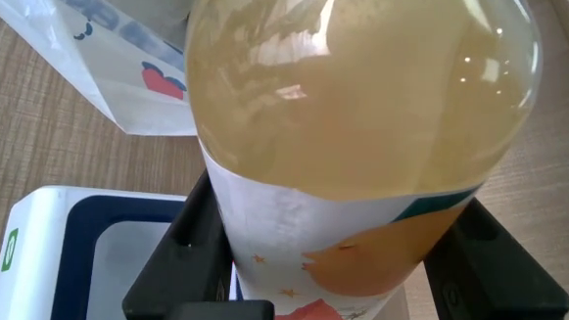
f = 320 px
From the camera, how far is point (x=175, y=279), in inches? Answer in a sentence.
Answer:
From where the picture was taken, point (x=175, y=279) is about 2.9 inches away.
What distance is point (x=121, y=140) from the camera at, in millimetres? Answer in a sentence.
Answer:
Relative to the camera, point (x=121, y=140) sits at a depth of 219 millimetres.
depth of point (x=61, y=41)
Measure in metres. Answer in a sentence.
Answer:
From the lens, point (x=61, y=41) is about 0.126 metres away.
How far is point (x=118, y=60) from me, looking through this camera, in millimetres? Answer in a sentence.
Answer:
The camera is separated from point (x=118, y=60) by 178 millimetres.
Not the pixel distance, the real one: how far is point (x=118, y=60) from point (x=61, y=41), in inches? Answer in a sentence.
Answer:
Between point (x=118, y=60) and point (x=61, y=41), the distance is 2.1 inches.
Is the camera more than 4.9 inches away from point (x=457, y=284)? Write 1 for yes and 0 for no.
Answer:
0
